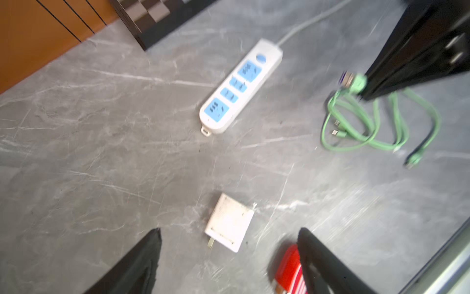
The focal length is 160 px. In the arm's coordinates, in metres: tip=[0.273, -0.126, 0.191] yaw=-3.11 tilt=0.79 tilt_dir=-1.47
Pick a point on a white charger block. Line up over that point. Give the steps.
White charger block: pixel (230, 217)
Where the gripper would land: (238, 216)
Gap right in the picture ≈ -0.010 m
Gap up in the picture ≈ -0.002 m
Picture right, in the arm's axes = (cos(yaw), sin(yaw)) = (cos(-3.11), sin(-3.11)) = (-1.000, -0.032)
Picture up, in the arm's axes = (-sin(yaw), cos(yaw)) = (0.032, -1.000)
Move = gap right × picture right + gap up × picture up = -0.010 × (-1.000, -0.032) + (-0.002) × (0.032, -1.000) = (0.010, 0.002) m
Target = tip + move = (0.273, -0.126) + (0.010, 0.002) = (0.283, -0.124) m
Distance to move = √(0.010² + 0.002²) = 0.010 m
Already lined up (within 0.02 m)? 0.010 < 0.02, so yes
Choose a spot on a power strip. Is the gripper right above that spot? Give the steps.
Power strip: pixel (229, 99)
Where the gripper would land: (238, 216)
Gap right in the picture ≈ -0.011 m
Gap up in the picture ≈ 0.174 m
Picture right, in the arm's axes = (cos(yaw), sin(yaw)) = (cos(-3.11), sin(-3.11)) = (-1.000, -0.032)
Picture up, in the arm's axes = (-sin(yaw), cos(yaw)) = (0.032, -1.000)
Move = gap right × picture right + gap up × picture up = -0.011 × (-1.000, -0.032) + 0.174 × (0.032, -1.000) = (0.017, -0.174) m
Target = tip + move = (0.273, -0.126) + (0.017, -0.174) = (0.290, -0.300) m
Distance to move = √(0.017² + (-0.174)²) = 0.175 m
Lined up (within 0.02 m)? 0.175 ≥ 0.02, so no
